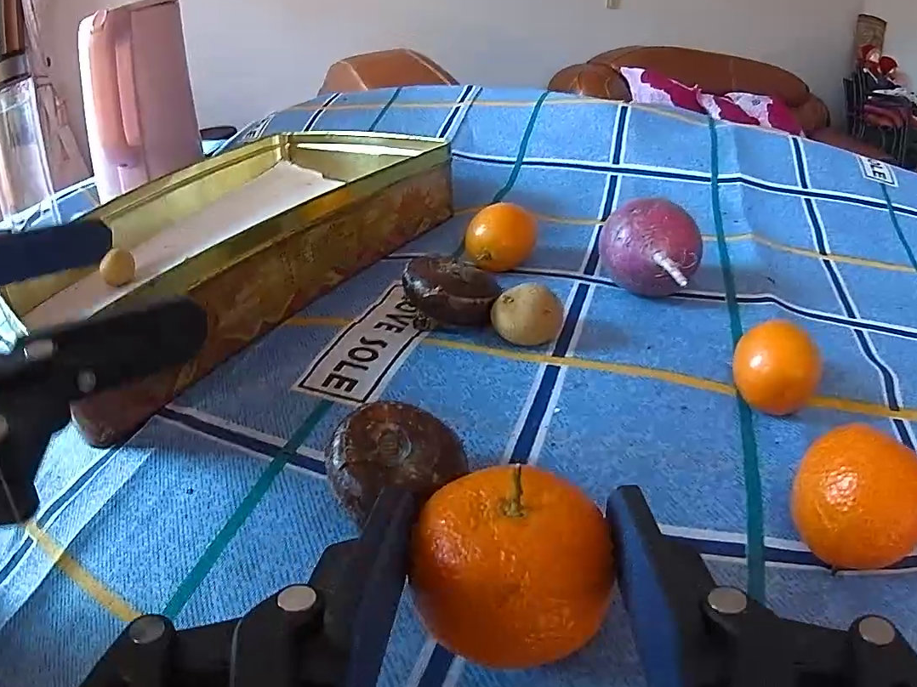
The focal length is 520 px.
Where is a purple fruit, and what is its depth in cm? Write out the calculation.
Position in the image: (650, 240)
Opposite edges: (607, 219), (693, 273)
Size in the image = √((693 − 607)² + (273 − 219)²) = 102 px
True size ≈ 4.8 cm
Distance from the camera = focal length × true size / size in the image = 520 × 4.8 / 102 = 24.5 cm
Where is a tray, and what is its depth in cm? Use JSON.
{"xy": [262, 275], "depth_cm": 22.0}
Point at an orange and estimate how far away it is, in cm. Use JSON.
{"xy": [512, 555], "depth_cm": 9.4}
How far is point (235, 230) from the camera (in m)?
0.328
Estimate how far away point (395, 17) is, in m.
2.057
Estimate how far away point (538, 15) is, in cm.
227.2
